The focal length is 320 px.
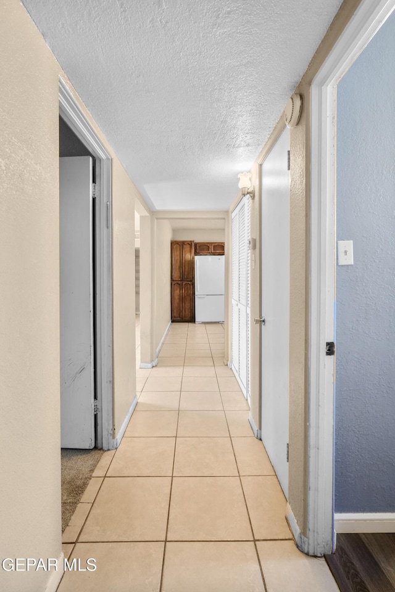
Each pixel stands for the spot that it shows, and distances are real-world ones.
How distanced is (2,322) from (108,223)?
4.74 feet

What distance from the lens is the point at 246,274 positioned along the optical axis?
314cm

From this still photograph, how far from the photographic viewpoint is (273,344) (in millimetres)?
2029

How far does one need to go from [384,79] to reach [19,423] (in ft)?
6.55

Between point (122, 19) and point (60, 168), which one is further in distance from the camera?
point (60, 168)

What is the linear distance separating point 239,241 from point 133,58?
233 centimetres

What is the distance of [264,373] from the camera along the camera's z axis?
2293 millimetres

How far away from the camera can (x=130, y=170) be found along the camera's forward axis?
2719 mm

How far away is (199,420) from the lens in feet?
8.95

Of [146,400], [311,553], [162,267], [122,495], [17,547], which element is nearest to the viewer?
[17,547]

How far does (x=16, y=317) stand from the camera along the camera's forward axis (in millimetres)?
1008

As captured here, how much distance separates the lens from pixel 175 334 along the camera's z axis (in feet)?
22.0

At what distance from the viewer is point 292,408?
158cm

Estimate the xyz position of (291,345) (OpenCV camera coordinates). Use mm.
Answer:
(465, 246, 1594)

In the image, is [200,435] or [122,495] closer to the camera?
[122,495]

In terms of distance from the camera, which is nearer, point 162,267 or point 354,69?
point 354,69

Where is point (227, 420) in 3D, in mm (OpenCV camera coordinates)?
(253, 1053, 2730)

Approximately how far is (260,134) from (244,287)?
153 cm

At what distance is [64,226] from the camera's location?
223 cm

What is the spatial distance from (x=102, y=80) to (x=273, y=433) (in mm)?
2130

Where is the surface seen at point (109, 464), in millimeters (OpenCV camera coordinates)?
(-575, 1099, 2107)

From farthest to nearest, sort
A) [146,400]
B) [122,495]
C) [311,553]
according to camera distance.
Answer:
[146,400] → [122,495] → [311,553]

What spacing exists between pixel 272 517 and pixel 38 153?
1943 mm
